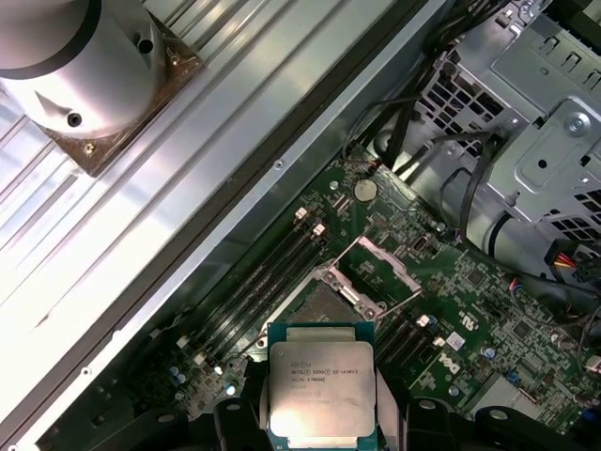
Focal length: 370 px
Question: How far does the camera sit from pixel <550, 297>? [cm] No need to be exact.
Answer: It's roughly 33 cm from the lens.

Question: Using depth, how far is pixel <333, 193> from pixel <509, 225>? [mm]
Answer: 164 mm

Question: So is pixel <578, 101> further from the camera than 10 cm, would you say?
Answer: yes

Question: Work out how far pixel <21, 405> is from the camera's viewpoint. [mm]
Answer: It's 176 mm away.

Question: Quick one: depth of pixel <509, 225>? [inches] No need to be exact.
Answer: The camera is 13 in from pixel <509, 225>.

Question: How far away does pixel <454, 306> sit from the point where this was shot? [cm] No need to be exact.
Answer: 32 cm or so.

